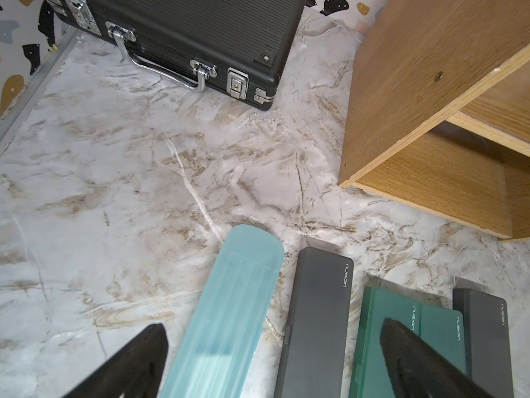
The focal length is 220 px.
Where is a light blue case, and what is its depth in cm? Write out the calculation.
Position in the image: (212, 361)
Opposite edges: (196, 307), (260, 334)
Apparent size = √((260 − 196)² + (334 − 307)²) = 69 px
True size ≈ 7.5 cm
Distance from the camera = focal length × true size ÷ apparent size = 220 × 7.5 ÷ 69 = 23.9 cm
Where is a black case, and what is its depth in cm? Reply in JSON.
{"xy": [239, 35], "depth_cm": 28.3}
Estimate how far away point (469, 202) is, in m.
0.362
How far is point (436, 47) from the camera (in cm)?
20.6
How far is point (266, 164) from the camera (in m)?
0.318
